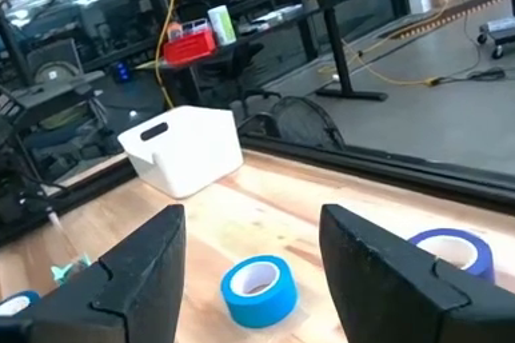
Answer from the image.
Query: If we only count the gripper's forward direction, how far is the blue tape roll @ (258, 284) from the fingertips?
Result: 0.212 m.
Query: Where is the blue tape roll @ (258, 284) vertically relative to where my hand is pointing, in the wrist camera image?
Result: 0.188 m down.
